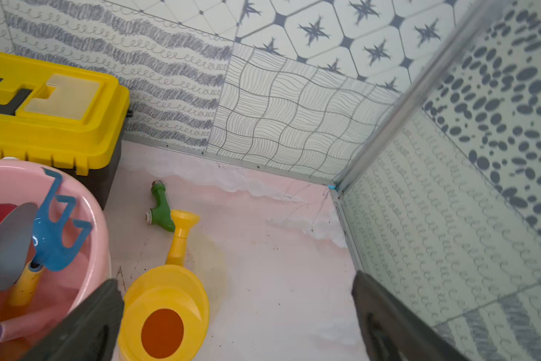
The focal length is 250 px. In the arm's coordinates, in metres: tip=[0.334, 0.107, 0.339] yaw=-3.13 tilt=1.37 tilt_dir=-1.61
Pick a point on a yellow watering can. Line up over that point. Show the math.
Yellow watering can: at (166, 311)
Going straight down, the gripper lands: below the picture
Error right in the picture ≈ -0.022 m
Error up in the picture ≈ 0.061 m
Picture right, in the arm's axes = (cos(yaw), sin(yaw)) = (cos(-3.13), sin(-3.13)) = (-1.000, -0.012)
Picture up, in the arm's axes = (-sin(yaw), cos(yaw)) = (0.012, -1.000)
Move = error right · picture right + error up · picture up = -0.022 · (-1.000, -0.012) + 0.061 · (0.012, -1.000) = (0.023, -0.061) m
New position = tip + move = (0.334, 0.107) + (0.023, -0.061) = (0.357, 0.046) m
Distance to move = √(0.023² + (-0.061)²) = 0.065 m
Lined up before the move (within 0.02 m)? 0.065 ≥ 0.02, so no
